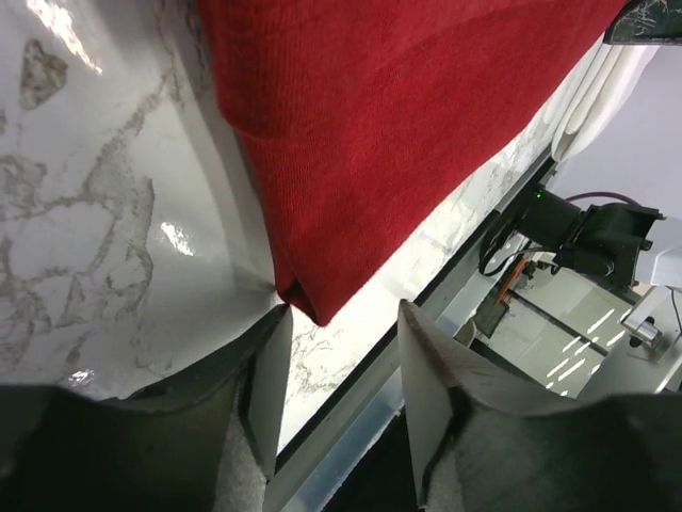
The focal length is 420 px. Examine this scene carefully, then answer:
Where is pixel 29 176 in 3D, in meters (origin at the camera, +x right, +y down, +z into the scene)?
(-0.048, -0.012, 0.062)

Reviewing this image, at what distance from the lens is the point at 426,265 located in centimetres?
32.1

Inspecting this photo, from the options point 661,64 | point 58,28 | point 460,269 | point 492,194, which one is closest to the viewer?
point 58,28

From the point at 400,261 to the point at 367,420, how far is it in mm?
348

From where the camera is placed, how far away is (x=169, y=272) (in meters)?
0.098

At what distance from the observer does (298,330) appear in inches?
7.31

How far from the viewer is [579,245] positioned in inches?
18.78

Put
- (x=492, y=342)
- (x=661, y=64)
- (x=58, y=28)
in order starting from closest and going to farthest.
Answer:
(x=58, y=28), (x=661, y=64), (x=492, y=342)

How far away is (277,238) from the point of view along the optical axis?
113 millimetres

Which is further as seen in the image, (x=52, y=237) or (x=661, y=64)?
(x=661, y=64)

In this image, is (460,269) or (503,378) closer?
(503,378)

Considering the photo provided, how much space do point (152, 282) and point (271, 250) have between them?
1.54 inches

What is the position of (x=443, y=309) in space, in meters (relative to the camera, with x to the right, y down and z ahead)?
(0.119, 0.064, 0.513)

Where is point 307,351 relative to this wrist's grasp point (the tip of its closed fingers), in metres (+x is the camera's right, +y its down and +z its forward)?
(-0.018, 0.029, 0.063)

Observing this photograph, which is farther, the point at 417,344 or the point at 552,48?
the point at 552,48

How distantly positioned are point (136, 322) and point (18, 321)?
0.027 m

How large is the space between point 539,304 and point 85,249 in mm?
4573

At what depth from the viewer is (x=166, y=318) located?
107 mm

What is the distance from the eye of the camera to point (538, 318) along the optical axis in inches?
161.66

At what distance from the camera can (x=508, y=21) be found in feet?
0.436

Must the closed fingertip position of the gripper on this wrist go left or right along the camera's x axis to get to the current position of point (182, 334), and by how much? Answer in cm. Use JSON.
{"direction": "left", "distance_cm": 4.4}

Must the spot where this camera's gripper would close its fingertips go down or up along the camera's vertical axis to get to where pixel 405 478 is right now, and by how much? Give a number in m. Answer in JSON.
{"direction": "down", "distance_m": 0.502}

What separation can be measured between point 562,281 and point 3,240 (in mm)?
4761

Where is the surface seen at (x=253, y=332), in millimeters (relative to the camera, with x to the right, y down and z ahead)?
(-25, 20, 110)

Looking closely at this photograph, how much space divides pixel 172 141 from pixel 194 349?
0.070 m

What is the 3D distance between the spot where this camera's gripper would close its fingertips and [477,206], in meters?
0.238

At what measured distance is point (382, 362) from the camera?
1.281 feet
